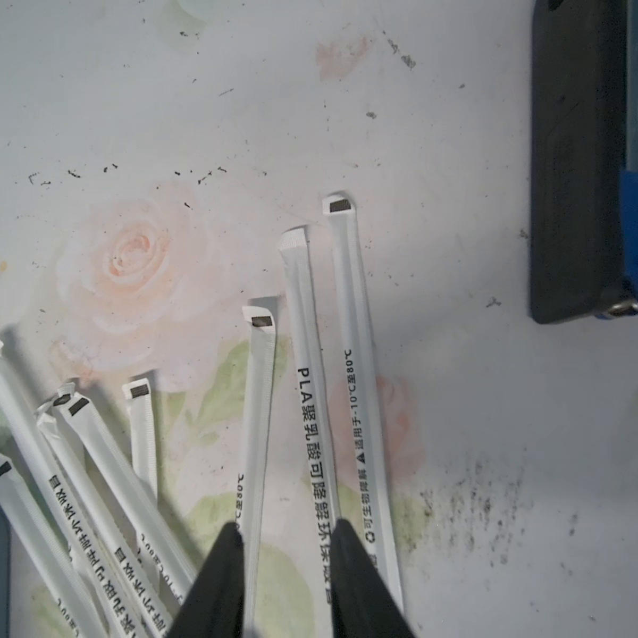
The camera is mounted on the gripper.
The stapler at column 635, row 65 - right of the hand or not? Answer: Yep.
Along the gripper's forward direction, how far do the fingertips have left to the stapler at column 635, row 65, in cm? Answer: I'd say 10.8 cm.
